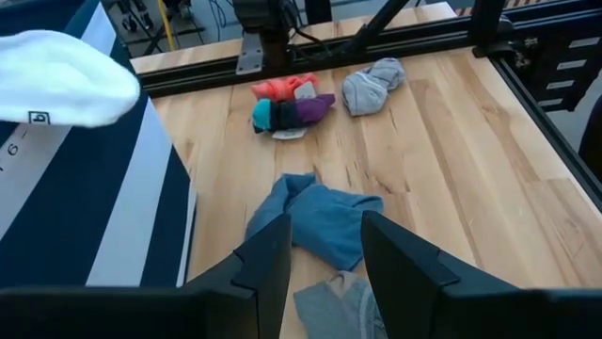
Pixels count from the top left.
Tell me the distance between the camera and the white label near (x=576, y=64).
[A] 18.9 cm [B] 57.9 cm [C] 33.1 cm [D] 101.4 cm
[B]
Along its longest axis, how long is the grey fabric near (x=374, y=80)?
[A] 7.5 cm [B] 28.0 cm [C] 18.1 cm [D] 11.6 cm
[D]
What's the distance to the cloth near (x=324, y=210) from the camera position?
[A] 34.3 cm [B] 69.6 cm
[A]
Which sits closer to the camera, the white garment or the grey fabric near (x=374, y=80), in this frame?
[A] the white garment [B] the grey fabric
[A]
distance the white label near (x=576, y=64) and the white garment near (x=66, y=85)
[A] 20.2 cm [B] 79.0 cm [C] 39.9 cm [D] 10.2 cm
[B]
